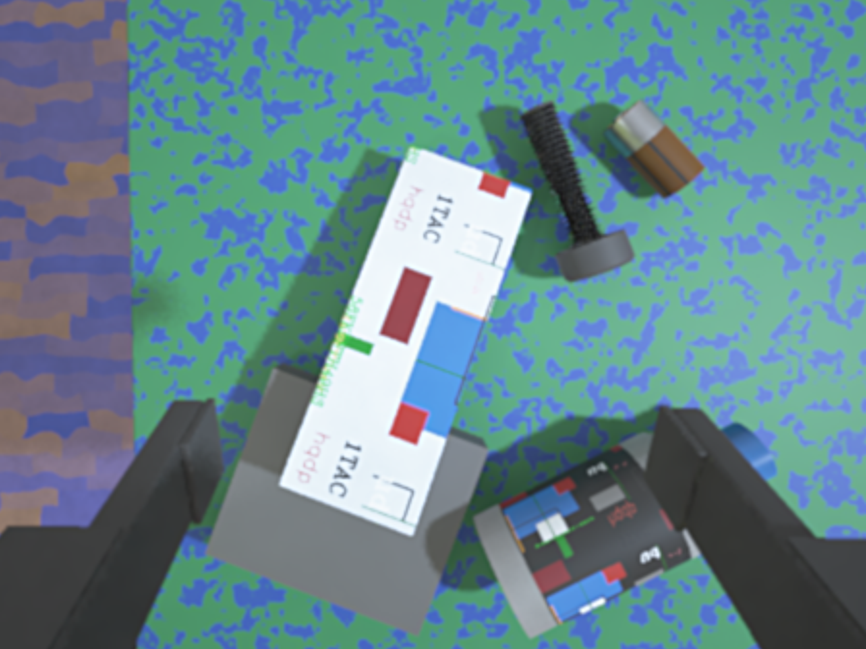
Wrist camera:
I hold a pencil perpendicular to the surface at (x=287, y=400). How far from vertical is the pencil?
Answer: approximately 0°
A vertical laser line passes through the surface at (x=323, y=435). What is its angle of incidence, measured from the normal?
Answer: approximately 9°
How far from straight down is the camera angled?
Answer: approximately 5°
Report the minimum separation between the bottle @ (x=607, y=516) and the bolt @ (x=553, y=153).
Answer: approximately 0.087 m
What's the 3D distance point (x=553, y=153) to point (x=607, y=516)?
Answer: approximately 0.181 m
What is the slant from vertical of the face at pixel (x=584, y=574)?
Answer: approximately 88°
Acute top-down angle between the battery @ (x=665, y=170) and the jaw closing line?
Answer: approximately 46°
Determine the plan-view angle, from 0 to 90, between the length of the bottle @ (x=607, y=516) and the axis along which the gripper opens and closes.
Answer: approximately 28°
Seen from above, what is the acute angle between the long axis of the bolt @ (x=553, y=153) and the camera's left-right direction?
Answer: approximately 69°
